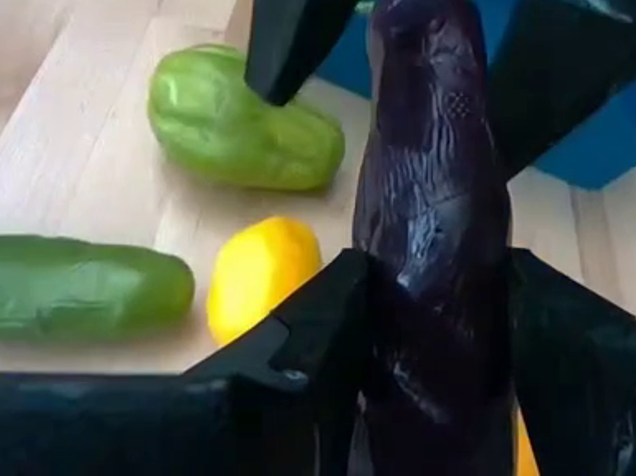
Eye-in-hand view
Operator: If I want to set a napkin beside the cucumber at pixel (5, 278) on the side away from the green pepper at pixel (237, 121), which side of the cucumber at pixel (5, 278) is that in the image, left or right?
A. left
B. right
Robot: A.
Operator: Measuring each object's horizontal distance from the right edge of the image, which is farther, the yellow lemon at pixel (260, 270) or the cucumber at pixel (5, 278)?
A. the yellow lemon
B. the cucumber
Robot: B.
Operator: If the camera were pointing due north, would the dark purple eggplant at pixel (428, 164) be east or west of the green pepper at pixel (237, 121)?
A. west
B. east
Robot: B.
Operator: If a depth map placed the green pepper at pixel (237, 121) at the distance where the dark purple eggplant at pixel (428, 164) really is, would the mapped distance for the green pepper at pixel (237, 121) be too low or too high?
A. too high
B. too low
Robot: B.
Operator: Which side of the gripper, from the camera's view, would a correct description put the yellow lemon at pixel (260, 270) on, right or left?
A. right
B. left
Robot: B.
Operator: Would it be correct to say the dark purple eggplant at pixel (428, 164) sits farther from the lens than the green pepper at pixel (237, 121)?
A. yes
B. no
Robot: B.
